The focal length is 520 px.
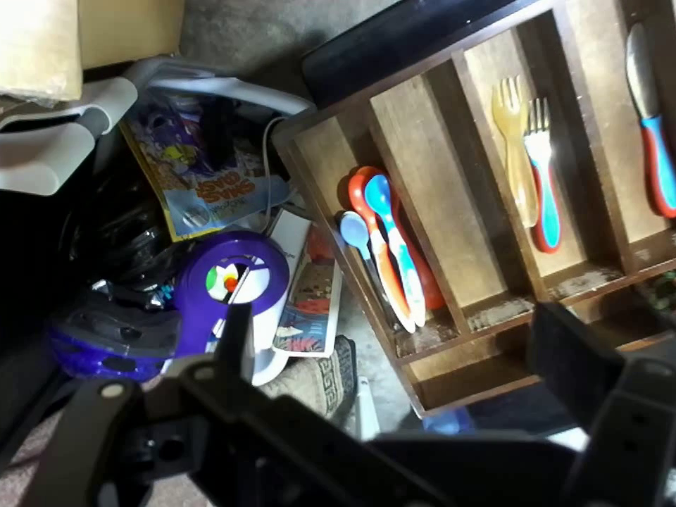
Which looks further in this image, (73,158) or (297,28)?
(297,28)

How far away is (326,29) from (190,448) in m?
1.055

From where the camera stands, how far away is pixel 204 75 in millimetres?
799

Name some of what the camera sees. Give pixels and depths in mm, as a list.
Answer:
- brighter blue spoon (393, 229): 445 mm
- wooden tray (449, 205): 458 mm
- knife (653, 130): 422 mm

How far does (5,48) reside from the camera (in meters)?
0.269

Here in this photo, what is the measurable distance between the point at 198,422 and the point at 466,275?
40.8cm

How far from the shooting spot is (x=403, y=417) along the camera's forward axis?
1.368 m

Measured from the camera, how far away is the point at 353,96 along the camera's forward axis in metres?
0.382

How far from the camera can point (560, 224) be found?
462 millimetres

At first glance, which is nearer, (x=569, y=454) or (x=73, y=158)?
(x=569, y=454)

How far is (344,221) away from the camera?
0.450 metres

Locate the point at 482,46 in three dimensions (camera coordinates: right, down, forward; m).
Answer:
(0.107, -0.155, 0.398)

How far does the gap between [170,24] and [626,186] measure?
0.494 metres

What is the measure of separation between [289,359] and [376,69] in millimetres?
798

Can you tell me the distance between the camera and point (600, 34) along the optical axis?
0.397 metres

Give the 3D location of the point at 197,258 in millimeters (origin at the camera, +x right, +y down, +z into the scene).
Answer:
(-244, 9, 880)

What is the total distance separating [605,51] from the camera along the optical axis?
403 millimetres

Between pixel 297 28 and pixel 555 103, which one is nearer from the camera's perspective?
pixel 555 103
